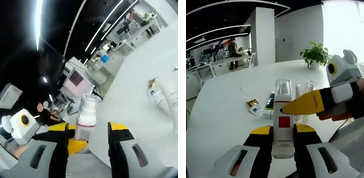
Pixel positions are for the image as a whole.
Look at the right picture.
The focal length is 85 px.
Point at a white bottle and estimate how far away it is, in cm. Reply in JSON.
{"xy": [282, 128], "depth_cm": 9.8}
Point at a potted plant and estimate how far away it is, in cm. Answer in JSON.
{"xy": [315, 54], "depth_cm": 88.2}
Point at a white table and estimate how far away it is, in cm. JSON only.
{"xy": [221, 110], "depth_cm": 38.7}
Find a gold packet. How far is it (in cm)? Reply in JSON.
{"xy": [253, 103], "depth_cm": 44.6}
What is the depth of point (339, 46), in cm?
169.0
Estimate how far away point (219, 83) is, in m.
0.706
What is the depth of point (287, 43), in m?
3.188
